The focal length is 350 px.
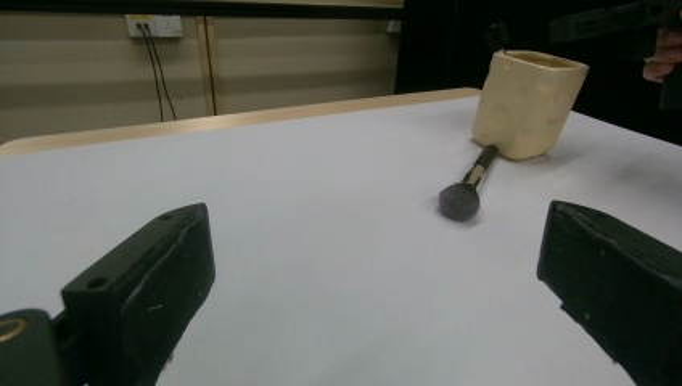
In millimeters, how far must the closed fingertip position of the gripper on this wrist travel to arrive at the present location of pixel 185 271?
58

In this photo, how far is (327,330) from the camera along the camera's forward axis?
7.84 inches

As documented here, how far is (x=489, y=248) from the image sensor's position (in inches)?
10.77

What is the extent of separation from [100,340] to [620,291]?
9.6cm

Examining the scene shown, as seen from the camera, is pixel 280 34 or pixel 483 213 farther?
pixel 280 34

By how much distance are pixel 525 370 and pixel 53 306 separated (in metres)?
0.266

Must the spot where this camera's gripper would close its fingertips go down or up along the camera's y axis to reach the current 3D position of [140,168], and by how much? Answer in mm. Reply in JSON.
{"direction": "up", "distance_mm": 32}

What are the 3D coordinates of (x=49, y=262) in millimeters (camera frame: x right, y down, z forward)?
(-188, 45, 223)

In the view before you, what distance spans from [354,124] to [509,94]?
187 mm

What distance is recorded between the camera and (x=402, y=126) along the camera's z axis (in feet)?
1.563

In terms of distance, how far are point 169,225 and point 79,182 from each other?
29.3 cm

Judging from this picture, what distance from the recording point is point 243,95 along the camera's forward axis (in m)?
1.536

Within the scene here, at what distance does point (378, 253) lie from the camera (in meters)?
0.258

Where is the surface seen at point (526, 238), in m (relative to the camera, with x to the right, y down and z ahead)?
(0.153, 0.037, 0.287)

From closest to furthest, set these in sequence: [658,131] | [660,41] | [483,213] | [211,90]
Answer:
[483,213]
[660,41]
[658,131]
[211,90]

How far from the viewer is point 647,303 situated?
6.3 centimetres

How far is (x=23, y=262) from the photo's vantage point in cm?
22.1

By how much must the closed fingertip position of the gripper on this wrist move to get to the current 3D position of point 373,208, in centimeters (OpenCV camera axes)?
(1.9, 0.5, 19.3)

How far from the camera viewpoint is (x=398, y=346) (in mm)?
194

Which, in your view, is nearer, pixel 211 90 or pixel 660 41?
pixel 660 41

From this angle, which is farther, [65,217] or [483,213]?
[483,213]

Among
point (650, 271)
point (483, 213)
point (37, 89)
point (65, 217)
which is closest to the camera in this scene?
point (650, 271)

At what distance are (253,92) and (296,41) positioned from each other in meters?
0.298

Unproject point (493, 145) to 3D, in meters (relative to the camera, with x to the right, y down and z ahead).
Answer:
(0.178, -0.057, 0.409)

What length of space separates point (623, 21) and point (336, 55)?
147.6 cm

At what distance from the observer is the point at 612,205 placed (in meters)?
0.345

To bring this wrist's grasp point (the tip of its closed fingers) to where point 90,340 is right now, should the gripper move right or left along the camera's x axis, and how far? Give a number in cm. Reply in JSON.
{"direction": "left", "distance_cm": 5.2}
